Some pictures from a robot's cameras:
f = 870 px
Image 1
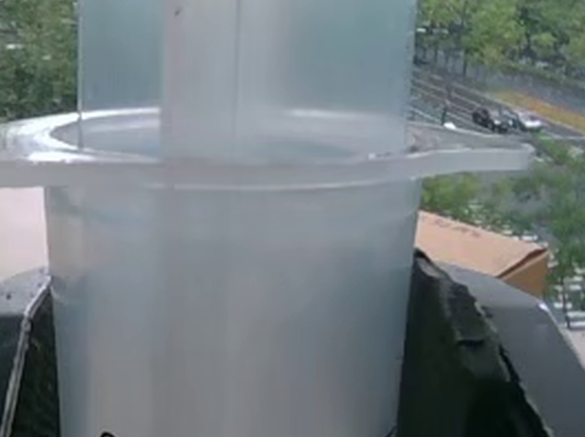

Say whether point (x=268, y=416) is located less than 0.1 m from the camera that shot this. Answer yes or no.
Yes.
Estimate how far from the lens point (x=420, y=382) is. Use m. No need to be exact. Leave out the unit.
0.08
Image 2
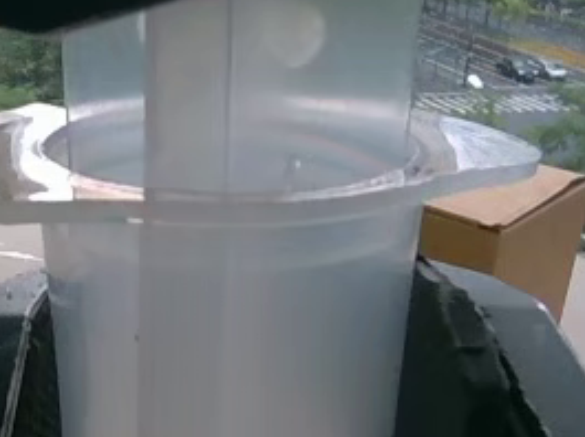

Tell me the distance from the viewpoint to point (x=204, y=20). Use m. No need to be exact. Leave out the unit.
0.07
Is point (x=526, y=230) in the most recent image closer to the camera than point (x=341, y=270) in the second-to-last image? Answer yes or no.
No.
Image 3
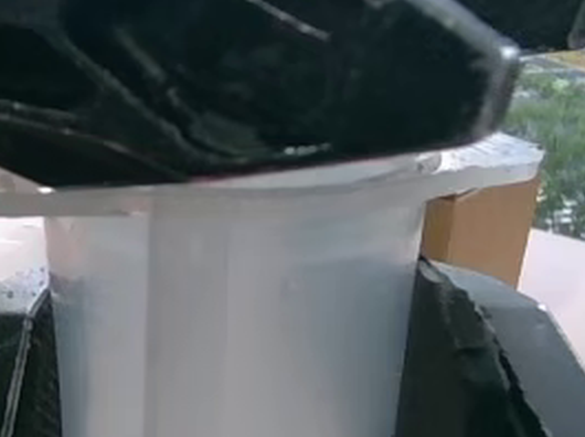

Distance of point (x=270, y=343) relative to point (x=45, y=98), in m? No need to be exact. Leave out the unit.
0.03
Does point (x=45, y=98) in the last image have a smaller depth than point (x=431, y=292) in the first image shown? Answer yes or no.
Yes.
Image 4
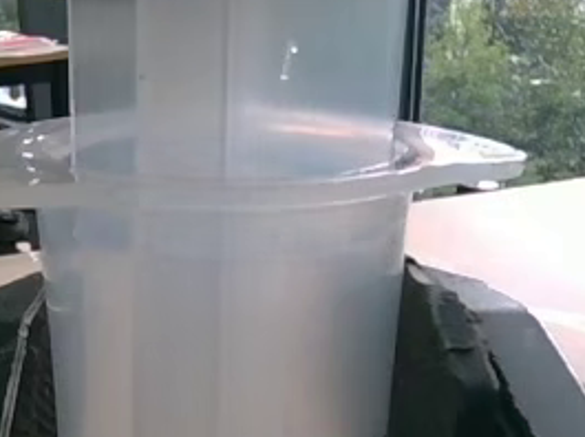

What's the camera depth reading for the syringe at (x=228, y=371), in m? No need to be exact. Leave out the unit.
0.07
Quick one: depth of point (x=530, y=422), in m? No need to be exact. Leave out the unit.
0.07
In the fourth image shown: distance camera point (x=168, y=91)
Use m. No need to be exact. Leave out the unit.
0.07
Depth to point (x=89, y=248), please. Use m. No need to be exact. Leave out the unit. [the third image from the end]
0.07
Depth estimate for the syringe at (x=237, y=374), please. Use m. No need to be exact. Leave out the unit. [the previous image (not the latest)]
0.08
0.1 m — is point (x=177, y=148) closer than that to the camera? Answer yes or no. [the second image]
Yes.
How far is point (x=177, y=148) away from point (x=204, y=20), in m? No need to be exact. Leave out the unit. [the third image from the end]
0.01
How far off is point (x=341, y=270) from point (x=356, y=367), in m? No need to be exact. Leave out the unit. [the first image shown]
0.01
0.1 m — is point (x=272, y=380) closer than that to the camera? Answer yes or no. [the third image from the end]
Yes.
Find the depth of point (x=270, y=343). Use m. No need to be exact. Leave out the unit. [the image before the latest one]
0.08
